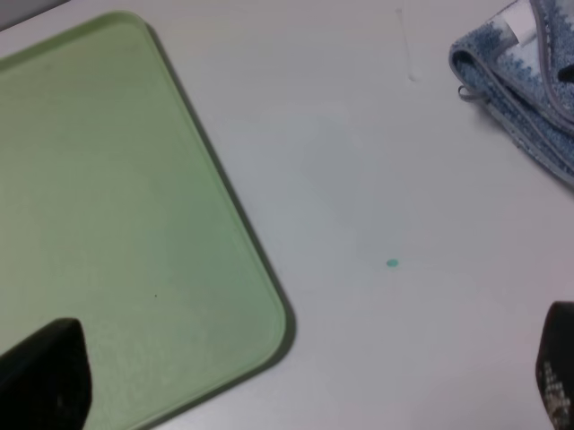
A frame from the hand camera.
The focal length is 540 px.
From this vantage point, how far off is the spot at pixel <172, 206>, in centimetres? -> 45.7
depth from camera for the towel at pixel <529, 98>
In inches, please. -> 16.2
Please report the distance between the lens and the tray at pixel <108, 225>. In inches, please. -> 18.0
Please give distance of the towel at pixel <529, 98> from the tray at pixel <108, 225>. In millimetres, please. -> 348
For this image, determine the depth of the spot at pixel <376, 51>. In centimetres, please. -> 49.7
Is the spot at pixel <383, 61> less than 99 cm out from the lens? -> Yes
